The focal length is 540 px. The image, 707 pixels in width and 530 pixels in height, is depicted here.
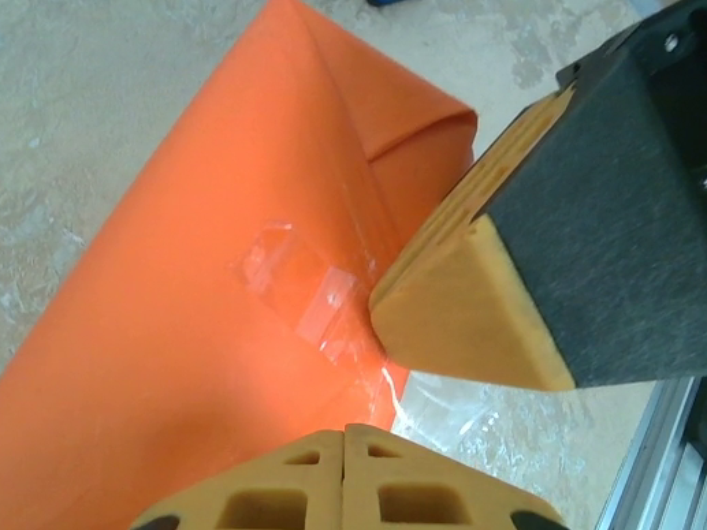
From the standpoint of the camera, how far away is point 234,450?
0.306 feet

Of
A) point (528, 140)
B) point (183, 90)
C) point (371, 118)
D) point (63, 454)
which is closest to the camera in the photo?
point (63, 454)

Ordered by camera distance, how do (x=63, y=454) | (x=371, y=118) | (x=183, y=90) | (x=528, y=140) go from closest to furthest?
(x=63, y=454) → (x=528, y=140) → (x=371, y=118) → (x=183, y=90)

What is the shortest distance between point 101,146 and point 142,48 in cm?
6.1

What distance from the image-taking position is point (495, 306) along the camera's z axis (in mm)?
95

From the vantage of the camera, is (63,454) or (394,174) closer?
(63,454)

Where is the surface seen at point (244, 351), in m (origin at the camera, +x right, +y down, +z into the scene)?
(-0.021, 0.016, 0.100)

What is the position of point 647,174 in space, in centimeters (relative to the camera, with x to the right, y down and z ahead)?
(4.9, -1.5, 8.9)

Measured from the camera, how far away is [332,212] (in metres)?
0.120

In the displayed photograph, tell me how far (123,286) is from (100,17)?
230mm

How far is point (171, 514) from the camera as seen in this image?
0.064 meters

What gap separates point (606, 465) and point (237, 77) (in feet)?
1.190

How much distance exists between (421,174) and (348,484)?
0.087m

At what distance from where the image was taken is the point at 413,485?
7.2cm

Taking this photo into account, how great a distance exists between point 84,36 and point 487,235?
9.93 inches

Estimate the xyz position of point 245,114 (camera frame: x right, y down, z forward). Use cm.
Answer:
(-2.4, -3.3, 11.5)

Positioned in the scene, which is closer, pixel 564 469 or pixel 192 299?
pixel 192 299

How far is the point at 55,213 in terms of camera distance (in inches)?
9.16

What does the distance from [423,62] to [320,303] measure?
30.1 cm

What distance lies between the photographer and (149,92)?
0.875 ft

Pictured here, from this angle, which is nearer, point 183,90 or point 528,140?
point 528,140

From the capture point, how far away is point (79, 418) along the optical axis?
86 millimetres

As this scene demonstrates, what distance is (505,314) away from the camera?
9.5 cm
